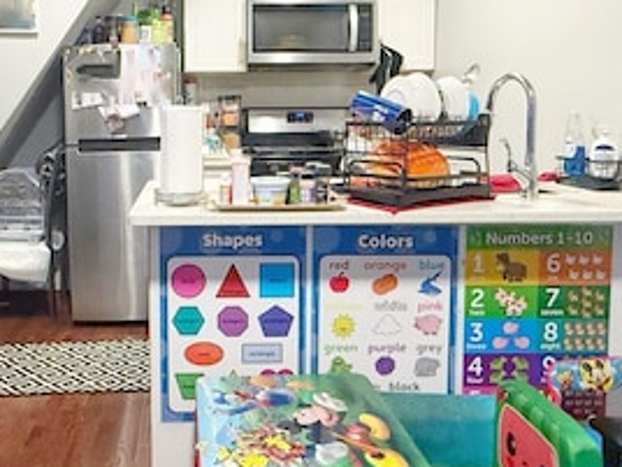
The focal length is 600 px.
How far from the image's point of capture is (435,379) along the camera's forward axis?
76.8 inches

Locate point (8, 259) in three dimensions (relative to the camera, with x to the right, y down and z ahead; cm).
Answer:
(-163, 14, 300)

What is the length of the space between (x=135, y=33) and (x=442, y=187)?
6.80 feet

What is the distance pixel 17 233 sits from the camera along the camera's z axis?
3208mm

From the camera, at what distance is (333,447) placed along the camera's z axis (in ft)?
4.65

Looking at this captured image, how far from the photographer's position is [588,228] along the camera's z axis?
1.94m

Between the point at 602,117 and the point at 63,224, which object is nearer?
the point at 602,117

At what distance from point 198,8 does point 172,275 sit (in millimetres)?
2314

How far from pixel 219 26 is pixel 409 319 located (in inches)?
93.2

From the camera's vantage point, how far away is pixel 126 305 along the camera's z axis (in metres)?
3.23

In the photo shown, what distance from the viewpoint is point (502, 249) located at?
6.19 feet

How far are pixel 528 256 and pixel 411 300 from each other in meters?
0.35

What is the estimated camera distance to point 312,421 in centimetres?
148

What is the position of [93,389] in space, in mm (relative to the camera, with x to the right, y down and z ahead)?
(-931, 645, 2511)

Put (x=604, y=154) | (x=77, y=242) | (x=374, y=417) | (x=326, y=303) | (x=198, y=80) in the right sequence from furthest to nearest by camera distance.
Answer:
(x=198, y=80)
(x=77, y=242)
(x=604, y=154)
(x=326, y=303)
(x=374, y=417)

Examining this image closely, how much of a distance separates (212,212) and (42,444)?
1.15 metres

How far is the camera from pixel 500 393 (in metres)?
1.88

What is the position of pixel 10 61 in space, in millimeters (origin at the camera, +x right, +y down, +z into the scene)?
(-1595, -903, 2844)

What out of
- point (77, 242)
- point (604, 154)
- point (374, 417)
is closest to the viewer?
point (374, 417)

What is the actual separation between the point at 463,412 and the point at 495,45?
1.92 metres

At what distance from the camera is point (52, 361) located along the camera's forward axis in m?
2.70

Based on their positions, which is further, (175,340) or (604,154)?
(604,154)
